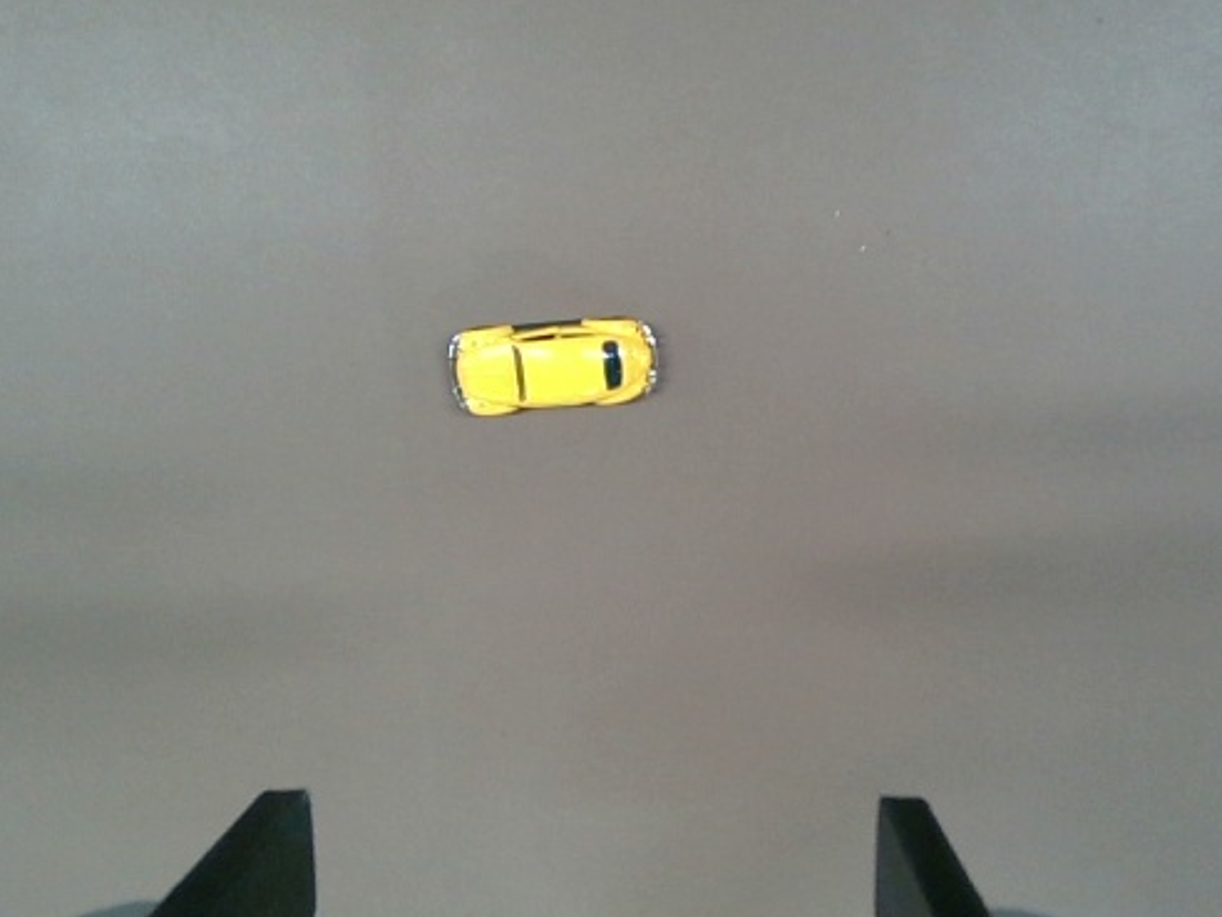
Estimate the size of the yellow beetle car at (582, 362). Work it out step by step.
Real span ≈ 11.1 cm
Edge pixels: (452, 374), (657, 356)
Apparent span = √((657 - 452)² + (374 - 356)²) = 206 px
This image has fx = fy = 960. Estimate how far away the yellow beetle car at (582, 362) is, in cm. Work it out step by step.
Distance from the camera = focal length × real span / apparent span = 960 × 11.1 / 206 = 51.7 cm
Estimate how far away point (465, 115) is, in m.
0.507
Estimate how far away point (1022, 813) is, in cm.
60.9
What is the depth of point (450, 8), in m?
0.494
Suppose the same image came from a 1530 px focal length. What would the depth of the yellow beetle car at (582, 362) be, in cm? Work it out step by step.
Distance from the camera = focal length × real span / apparent span = 1530 × 11.1 / 206 = 82.4 cm
